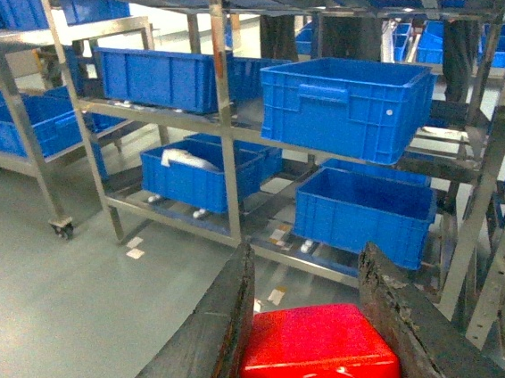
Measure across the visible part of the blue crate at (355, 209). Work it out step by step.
Physical size: about 41.1 cm
Edges: (296, 192), (427, 231)
Size in the image = sqrt((427 - 296)^2 + (231 - 192)^2) = 137 px
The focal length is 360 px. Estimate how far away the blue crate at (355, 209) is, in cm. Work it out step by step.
Depth = focal length * physical size / size in the image = 360 * 41.1 / 137 = 108.0 cm
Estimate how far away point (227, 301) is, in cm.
7.3
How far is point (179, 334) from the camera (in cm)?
6.6
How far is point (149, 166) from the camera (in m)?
1.455
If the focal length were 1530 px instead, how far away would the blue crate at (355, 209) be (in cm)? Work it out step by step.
Depth = focal length * physical size / size in the image = 1530 * 41.1 / 137 = 459.0 cm
